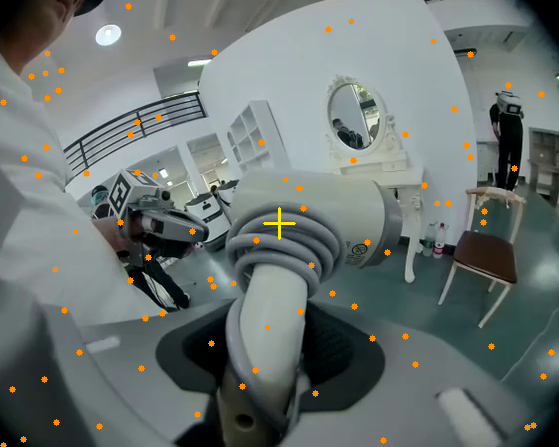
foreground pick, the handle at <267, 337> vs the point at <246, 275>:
the handle at <267, 337>
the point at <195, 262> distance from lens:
2.68 metres
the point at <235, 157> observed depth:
2.68 metres
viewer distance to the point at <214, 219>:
2.72 metres
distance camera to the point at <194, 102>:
2.90 metres
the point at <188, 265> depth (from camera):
2.66 metres
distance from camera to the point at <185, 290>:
1.94 metres
